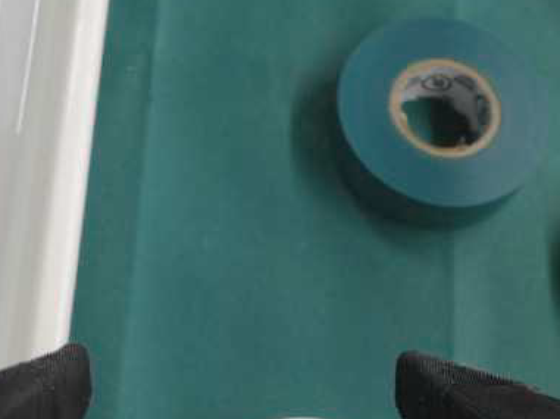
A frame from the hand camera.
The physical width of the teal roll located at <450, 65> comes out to 2.8 inches.
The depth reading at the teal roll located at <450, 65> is 12.4 inches.
